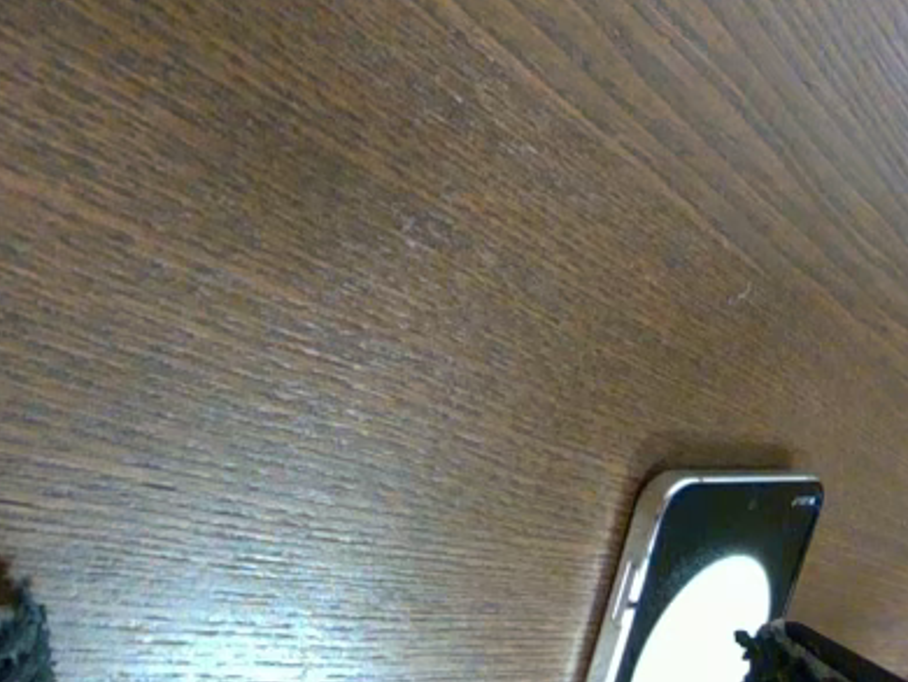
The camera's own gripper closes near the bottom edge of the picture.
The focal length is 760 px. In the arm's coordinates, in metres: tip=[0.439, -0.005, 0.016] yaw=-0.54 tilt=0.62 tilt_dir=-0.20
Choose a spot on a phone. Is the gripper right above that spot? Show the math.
Phone: at (722, 524)
Spot straight below the gripper: (296, 560)
Offset right in the picture ≈ 0.105 m
Offset up in the picture ≈ -0.018 m (measured parallel to the ground, though from here the point appears above the landing spot)
Picture right, in the arm's axes = (cos(yaw), sin(yaw)) = (cos(-0.54), sin(-0.54)) = (0.858, -0.514)
Picture up, in the arm's axes = (-sin(yaw), cos(yaw)) = (0.514, 0.858)
Move = offset right × picture right + offset up × picture up = 0.105 × (0.858, -0.514) + (-0.018) × (0.514, 0.858) = (0.081, -0.069) m
Goal = tip + move = (0.439, -0.005) + (0.081, -0.069) = (0.520, -0.074) m
Distance to move = √(0.081² + (-0.069)²) = 0.106 m
Lined up (within 0.02 m)? 0.106 ≥ 0.02, so no
